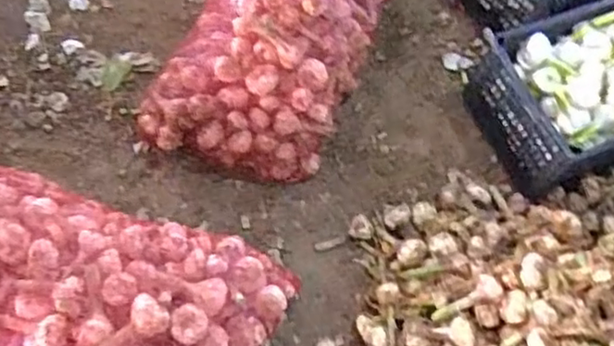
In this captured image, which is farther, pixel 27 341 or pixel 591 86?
pixel 591 86

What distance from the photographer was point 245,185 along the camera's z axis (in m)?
1.443

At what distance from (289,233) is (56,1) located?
85.0 cm

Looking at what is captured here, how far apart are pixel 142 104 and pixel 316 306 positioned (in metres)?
0.578

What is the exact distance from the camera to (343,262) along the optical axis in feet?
4.558

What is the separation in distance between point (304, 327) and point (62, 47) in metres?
0.851

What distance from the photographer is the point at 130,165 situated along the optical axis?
57.88 inches

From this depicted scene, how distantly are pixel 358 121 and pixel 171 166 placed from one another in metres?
0.435

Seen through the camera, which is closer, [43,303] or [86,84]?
[43,303]

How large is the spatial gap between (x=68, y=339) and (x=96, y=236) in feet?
0.572

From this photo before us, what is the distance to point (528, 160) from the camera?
4.679 feet

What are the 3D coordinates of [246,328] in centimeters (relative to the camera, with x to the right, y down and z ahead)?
(-10.4, 26.6, 118.3)

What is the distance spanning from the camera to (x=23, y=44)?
160.2cm

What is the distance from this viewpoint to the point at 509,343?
3.905ft

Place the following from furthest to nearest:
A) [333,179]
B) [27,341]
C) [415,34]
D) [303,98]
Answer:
[415,34] → [333,179] → [303,98] → [27,341]

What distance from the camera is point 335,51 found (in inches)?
54.23

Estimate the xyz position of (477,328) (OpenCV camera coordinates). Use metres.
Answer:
(0.302, 0.273, 1.215)

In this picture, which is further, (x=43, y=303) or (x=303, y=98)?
(x=303, y=98)

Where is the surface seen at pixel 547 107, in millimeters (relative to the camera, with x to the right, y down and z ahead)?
(505, -139, 1401)

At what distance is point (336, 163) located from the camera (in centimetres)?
148.5

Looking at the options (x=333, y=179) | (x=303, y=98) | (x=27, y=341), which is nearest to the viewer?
(x=27, y=341)

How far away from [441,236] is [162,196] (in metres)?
0.595

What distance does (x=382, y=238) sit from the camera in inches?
55.03
